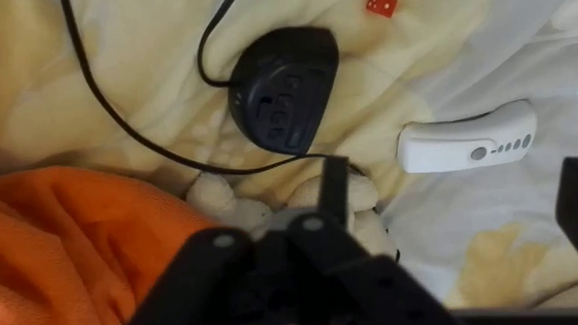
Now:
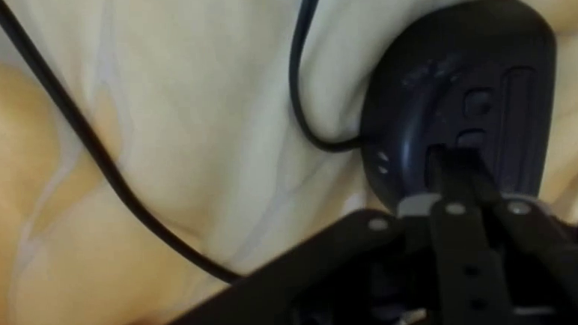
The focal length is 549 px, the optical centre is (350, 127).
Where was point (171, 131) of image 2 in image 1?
[126, 52]
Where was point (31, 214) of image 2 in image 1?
[34, 77]
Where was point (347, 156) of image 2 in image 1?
[220, 90]
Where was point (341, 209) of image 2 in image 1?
[211, 116]
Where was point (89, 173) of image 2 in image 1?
[74, 63]
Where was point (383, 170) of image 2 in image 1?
[237, 102]
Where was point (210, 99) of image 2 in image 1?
[153, 42]
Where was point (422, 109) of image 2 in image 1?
[263, 78]
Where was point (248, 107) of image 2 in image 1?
[173, 51]
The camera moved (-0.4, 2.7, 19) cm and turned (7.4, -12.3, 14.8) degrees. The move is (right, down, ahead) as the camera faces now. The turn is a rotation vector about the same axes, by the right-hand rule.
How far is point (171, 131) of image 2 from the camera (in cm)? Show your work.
In image 1: (126, 52)
Lens distortion: small
With the camera's turn undone = (126, 52) rotated by (-7.4, 12.3, -14.8) degrees = (252, 166)
Parallax in x = 252 - 171 = 81 px
Pixels from centre = 252 - 350 = -98 px
Depth = (focal length * move right - pixels from centre * move ahead) / parallax = (549 * (-0.4) - (-98) * 19) / 81 = (-219.6 - (-1862)) / 81 = 1642.4 / 81 = 20.3 cm
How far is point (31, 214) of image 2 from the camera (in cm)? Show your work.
In image 1: (34, 77)
Lens distortion: small
With the camera's turn undone = (34, 77) rotated by (-7.4, 12.3, -14.8) degrees = (180, 210)
Parallax in x = 180 - 31 = 149 px
Pixels from centre = 180 - 350 = -170 px
Depth = (focal length * move right - pixels from centre * move ahead) / parallax = (549 * (-0.4) - (-170) * 19) / 149 = (-219.6 - (-3230)) / 149 = 3010.4 / 149 = 20.2 cm
